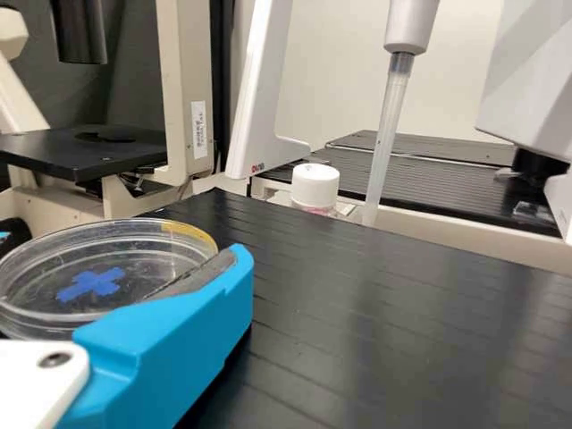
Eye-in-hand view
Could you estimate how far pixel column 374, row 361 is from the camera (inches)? 6.1 in
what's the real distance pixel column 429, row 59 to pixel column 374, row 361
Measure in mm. 1347 mm
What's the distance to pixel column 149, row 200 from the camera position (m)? 0.560 m
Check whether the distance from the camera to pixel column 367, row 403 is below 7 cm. No
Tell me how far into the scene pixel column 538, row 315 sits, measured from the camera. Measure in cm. 19.1 cm
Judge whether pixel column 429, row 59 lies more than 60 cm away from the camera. Yes
